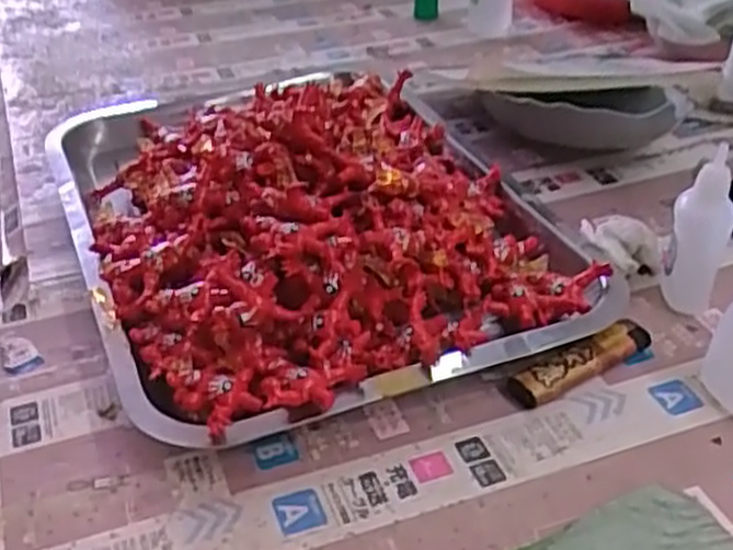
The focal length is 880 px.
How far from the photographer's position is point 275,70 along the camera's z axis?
760 mm

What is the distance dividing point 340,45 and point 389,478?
50.1 cm

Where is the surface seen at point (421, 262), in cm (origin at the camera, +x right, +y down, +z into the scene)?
(2.8, -0.6, 44.7)

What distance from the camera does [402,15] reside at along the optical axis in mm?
839

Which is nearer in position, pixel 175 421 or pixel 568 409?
pixel 175 421

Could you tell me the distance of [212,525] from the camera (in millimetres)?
368

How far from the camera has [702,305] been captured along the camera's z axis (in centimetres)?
47.2

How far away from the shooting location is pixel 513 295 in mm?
456

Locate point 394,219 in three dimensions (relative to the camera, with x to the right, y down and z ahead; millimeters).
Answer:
(15, -29, 453)

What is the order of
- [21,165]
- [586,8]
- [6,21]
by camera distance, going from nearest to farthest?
1. [21,165]
2. [586,8]
3. [6,21]

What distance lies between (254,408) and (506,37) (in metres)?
0.527

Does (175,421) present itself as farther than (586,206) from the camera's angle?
No

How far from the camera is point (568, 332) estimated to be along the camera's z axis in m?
0.431

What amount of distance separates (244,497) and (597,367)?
7.13 inches

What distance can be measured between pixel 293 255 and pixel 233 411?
0.079 meters

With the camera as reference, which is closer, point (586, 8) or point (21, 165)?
point (21, 165)

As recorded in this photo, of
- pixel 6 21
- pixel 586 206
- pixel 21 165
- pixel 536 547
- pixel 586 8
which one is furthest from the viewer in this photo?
pixel 6 21

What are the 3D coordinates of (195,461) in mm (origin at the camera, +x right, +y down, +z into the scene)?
(-77, 84, 394)

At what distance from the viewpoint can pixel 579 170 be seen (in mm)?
583

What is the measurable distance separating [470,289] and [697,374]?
11.7 cm

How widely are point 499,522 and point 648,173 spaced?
11.73 inches

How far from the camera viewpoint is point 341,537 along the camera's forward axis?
36.4 centimetres

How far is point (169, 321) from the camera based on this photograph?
0.412 meters
